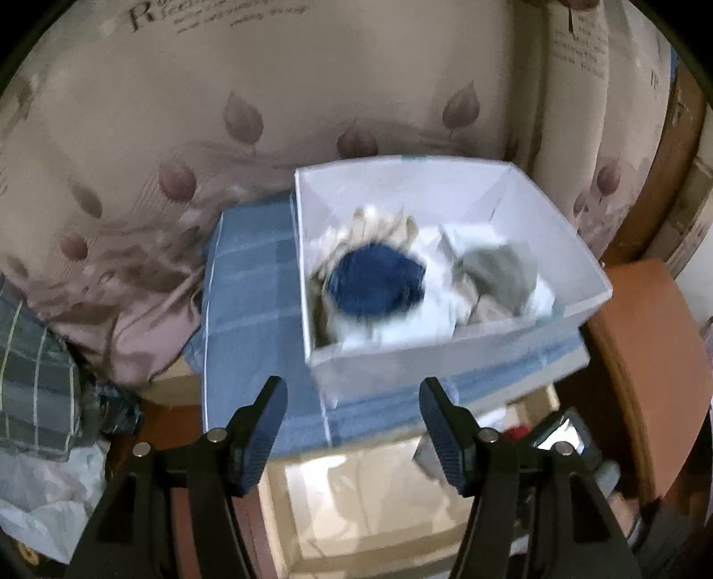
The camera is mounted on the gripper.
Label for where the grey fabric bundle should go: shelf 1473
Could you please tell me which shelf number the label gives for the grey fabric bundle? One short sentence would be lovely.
The label gives shelf 1473.
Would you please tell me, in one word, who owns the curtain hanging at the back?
Unknown
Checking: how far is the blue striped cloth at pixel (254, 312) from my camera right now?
Approx. 12.3 inches.
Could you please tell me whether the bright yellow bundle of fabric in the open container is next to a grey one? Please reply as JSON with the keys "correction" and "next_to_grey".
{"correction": "The bundle is dark navy blue, not bright yellow.", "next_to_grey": true}
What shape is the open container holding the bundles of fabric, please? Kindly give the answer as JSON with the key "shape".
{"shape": "rectangular"}
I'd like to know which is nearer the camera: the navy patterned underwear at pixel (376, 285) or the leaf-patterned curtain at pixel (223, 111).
The navy patterned underwear.
